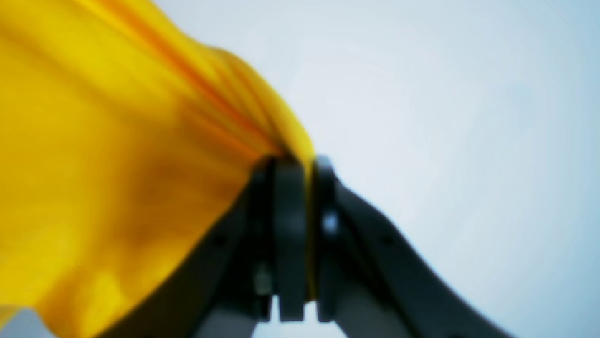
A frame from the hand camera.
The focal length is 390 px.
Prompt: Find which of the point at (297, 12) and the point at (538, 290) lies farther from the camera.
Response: the point at (538, 290)

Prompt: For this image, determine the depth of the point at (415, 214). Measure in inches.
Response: 23.7 in

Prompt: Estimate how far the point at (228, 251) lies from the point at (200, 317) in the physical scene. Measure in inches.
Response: 0.8 in

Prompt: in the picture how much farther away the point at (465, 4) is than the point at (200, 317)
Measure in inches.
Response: 17.3 in

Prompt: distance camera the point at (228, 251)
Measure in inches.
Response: 3.2 in

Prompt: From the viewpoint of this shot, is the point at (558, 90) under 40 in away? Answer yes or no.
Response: yes

